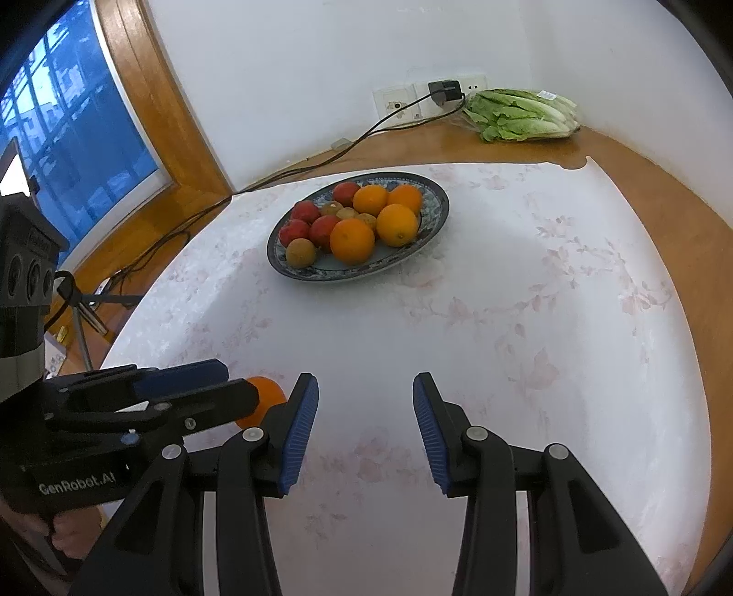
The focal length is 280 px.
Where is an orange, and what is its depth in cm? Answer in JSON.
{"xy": [352, 239], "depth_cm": 20.6}
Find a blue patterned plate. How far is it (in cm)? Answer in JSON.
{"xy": [434, 214], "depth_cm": 23.7}
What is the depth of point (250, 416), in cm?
12.4
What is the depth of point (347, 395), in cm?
16.3
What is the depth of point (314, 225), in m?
0.23
